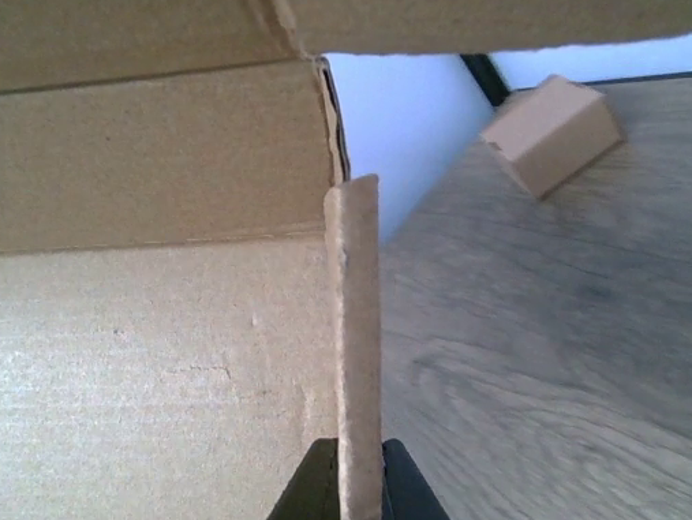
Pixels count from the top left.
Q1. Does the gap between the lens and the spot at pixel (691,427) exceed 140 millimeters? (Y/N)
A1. Y.

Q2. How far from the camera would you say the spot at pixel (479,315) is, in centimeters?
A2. Approximately 54.2 centimeters.

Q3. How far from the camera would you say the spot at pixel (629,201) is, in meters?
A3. Approximately 0.513 meters.

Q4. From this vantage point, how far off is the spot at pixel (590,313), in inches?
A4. Approximately 18.0 inches.

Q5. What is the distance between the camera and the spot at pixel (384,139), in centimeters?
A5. Approximately 80.4 centimeters.

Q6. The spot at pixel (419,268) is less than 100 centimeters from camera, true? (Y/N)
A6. Y.

